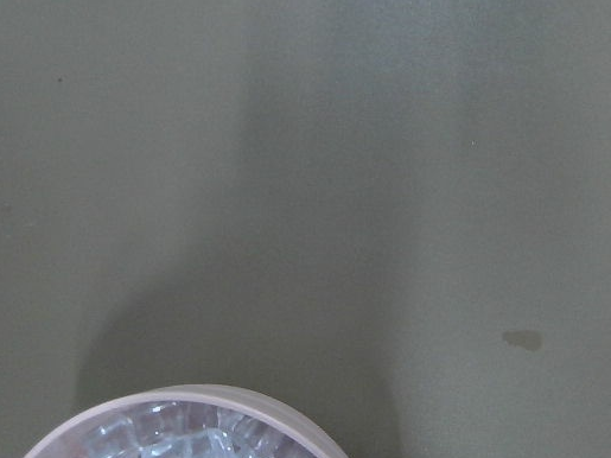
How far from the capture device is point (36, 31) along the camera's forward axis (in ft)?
1.16

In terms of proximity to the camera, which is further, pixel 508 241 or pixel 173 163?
pixel 173 163

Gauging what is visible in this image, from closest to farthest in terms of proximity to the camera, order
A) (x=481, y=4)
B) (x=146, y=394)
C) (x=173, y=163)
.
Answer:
1. (x=146, y=394)
2. (x=481, y=4)
3. (x=173, y=163)

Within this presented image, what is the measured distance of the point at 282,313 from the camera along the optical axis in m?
0.33

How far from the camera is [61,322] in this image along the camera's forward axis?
356 millimetres

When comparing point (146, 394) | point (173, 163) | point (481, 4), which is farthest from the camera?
point (173, 163)

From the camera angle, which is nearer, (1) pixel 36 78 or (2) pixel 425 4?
(2) pixel 425 4

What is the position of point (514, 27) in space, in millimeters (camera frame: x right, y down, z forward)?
(120, -115, 308)

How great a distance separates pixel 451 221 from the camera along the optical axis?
0.32m

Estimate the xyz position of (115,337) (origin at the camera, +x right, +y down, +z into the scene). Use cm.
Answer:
(-12.0, 6.8, 35.1)

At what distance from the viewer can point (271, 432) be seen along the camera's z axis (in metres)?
0.28

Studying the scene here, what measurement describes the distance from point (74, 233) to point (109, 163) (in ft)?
0.17

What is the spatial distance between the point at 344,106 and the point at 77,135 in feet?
0.56

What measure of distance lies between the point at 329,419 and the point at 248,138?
0.18 meters

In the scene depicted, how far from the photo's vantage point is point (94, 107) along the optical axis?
349 mm

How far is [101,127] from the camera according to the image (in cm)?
34.8

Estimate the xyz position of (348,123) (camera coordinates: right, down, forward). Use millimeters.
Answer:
(25, -63, 325)

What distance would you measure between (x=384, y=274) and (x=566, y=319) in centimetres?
10.5

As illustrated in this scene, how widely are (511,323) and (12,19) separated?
0.36 metres

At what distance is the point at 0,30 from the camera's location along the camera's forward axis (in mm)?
357

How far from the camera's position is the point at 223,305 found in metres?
0.34

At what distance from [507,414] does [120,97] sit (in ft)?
0.99

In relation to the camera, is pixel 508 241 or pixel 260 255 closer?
pixel 508 241
